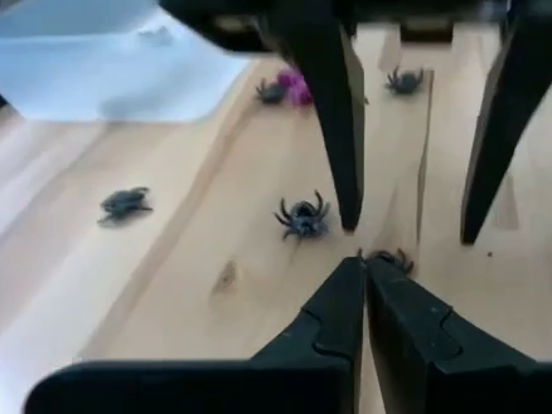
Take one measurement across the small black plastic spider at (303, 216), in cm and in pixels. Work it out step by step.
Real size ≈ 2.4 cm
Edge pixels: (281, 222), (327, 211)
Size in the image = √((327 - 281)² + (222 - 211)²) = 47 px
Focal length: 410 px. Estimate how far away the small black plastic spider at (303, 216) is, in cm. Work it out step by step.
Distance = focal length × real size / size in the image = 410 × 2.4 / 47 = 20.9 cm
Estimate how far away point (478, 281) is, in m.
0.167
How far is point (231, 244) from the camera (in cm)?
19.9
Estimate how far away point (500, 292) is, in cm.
16.2
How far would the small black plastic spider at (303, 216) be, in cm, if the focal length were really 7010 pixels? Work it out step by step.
Distance = focal length × real size / size in the image = 7010 × 2.4 / 47 = 358.0 cm
